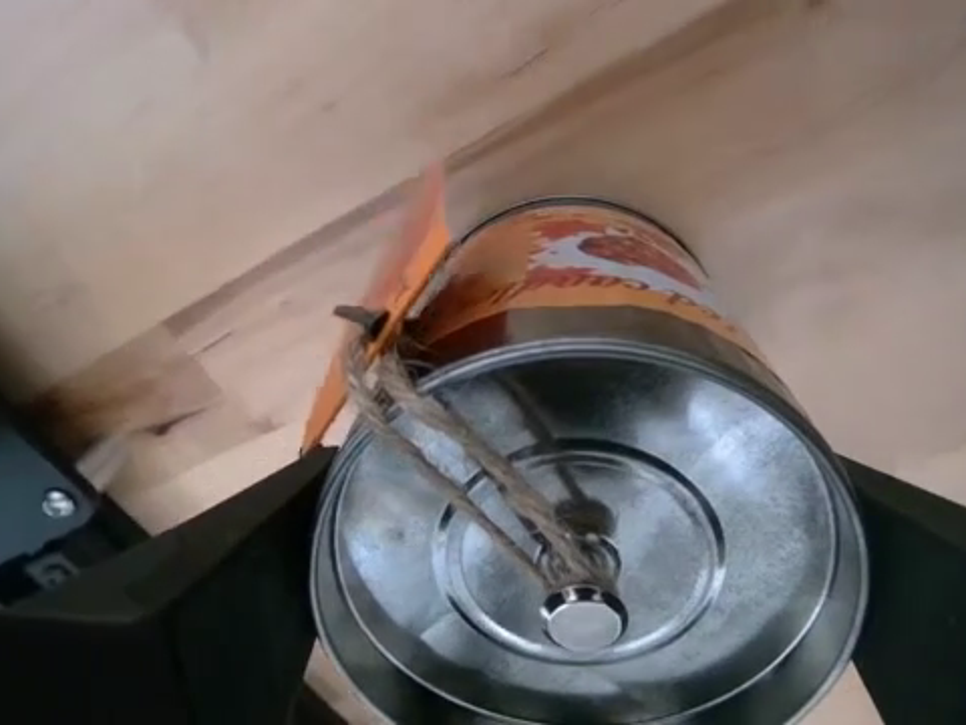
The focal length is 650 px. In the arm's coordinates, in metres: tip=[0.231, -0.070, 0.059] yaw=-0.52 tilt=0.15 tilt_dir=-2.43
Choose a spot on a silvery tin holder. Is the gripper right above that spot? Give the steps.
Silvery tin holder: at (596, 544)
Going straight down, the gripper lands at: (574, 482)
Error right in the picture ≈ 0.002 m
Error up in the picture ≈ 0.007 m (measured parallel to the ground, though from here the point appears below the landing spot)
Picture right, in the arm's axes = (cos(yaw), sin(yaw)) = (cos(-0.52), sin(-0.52)) = (0.868, -0.497)
Picture up, in the arm's axes = (-sin(yaw), cos(yaw)) = (0.497, 0.868)
Move = error right × picture right + error up × picture up = 0.002 × (0.868, -0.497) + 0.007 × (0.497, 0.868) = (0.005, 0.005) m
New position = tip + move = (0.231, -0.070) + (0.005, 0.005) = (0.236, -0.065) m
Length of the move = √(0.005² + 0.005²) = 0.007 m
Lined up (within 0.02 m)? 0.007 < 0.02, so yes
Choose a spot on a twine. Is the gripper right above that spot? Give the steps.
Twine: at (471, 454)
Going straight down, the gripper lands at: (574, 482)
Error right in the picture ≈ -0.014 m
Error up in the picture ≈ 0.021 m
Picture right, in the arm's axes = (cos(yaw), sin(yaw)) = (cos(-0.52), sin(-0.52)) = (0.868, -0.497)
Picture up, in the arm's axes = (-sin(yaw), cos(yaw)) = (0.497, 0.868)
Move = error right × picture right + error up × picture up = -0.014 × (0.868, -0.497) + 0.021 × (0.497, 0.868) = (-0.002, 0.025) m
New position = tip + move = (0.231, -0.070) + (-0.002, 0.025) = (0.229, -0.045) m
Length of the move = √((-0.002)² + 0.025²) = 0.025 m
Lined up (within 0.02 m)? 0.025 ≥ 0.02, so no
